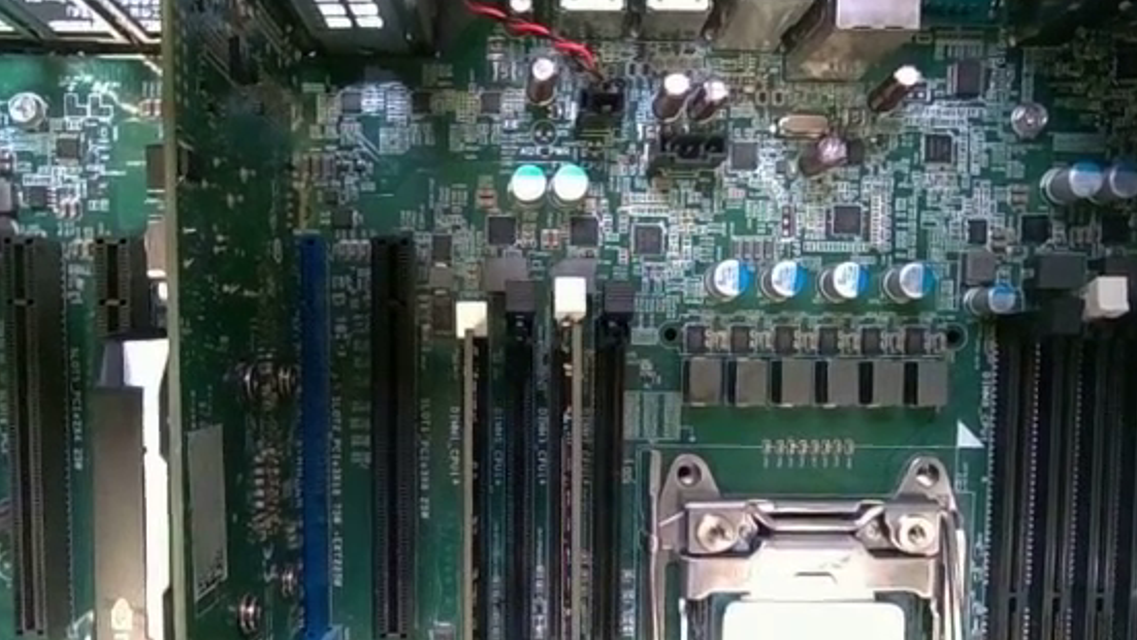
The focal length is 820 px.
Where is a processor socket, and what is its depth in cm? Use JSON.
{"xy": [814, 622], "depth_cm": 18.5}
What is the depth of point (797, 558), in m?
0.18
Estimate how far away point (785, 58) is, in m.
0.18
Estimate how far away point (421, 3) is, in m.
0.16
